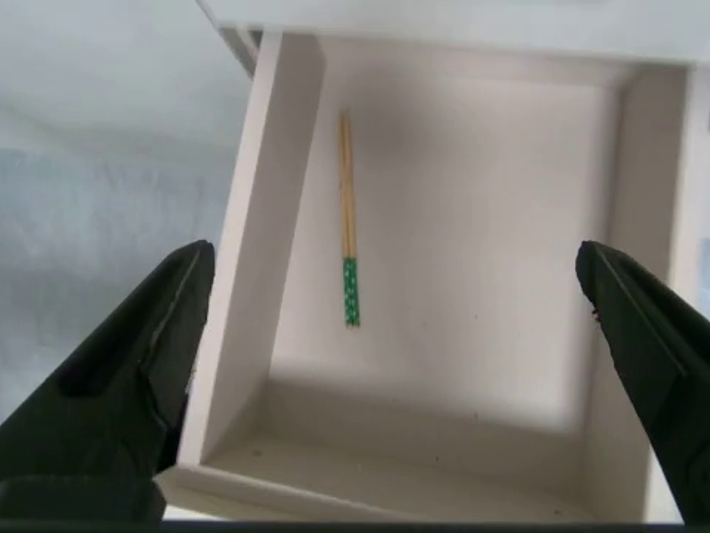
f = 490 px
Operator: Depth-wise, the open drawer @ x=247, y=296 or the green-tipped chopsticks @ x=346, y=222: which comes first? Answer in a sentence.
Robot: Of the two, the open drawer @ x=247, y=296 and the green-tipped chopsticks @ x=346, y=222, the one nearest the camera is the open drawer.
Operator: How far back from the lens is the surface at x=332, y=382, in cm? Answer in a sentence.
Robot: The distance between the lens and the surface at x=332, y=382 is 49.7 cm.
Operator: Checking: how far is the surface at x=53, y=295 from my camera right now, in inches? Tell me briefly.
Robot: The surface at x=53, y=295 is at a depth of 39.1 in.
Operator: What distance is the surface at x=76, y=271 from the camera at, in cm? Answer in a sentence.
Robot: The distance from the camera to the surface at x=76, y=271 is 98.8 cm.
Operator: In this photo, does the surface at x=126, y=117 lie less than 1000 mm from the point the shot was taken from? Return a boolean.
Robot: True
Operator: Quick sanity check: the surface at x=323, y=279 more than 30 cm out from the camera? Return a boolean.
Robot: True
